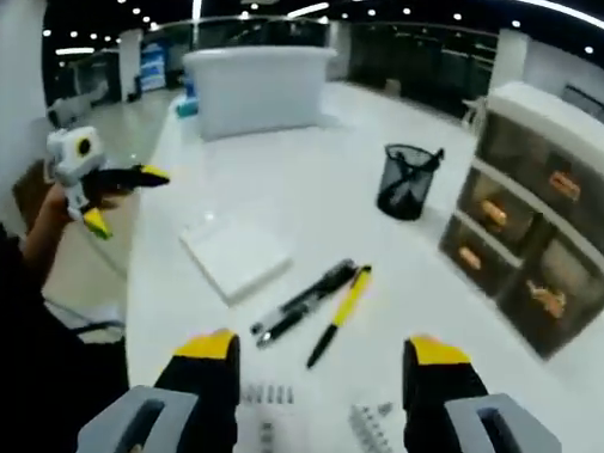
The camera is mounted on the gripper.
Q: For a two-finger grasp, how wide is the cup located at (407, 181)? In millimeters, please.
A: Roughly 75 millimeters.
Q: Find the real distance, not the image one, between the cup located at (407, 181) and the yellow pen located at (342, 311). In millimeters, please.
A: Roughly 207 millimeters.
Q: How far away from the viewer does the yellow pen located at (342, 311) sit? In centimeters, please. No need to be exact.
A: Roughly 24 centimeters.
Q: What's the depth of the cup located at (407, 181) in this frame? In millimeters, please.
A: Roughly 347 millimeters.
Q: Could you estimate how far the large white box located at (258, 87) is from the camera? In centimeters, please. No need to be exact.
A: Roughly 57 centimeters.
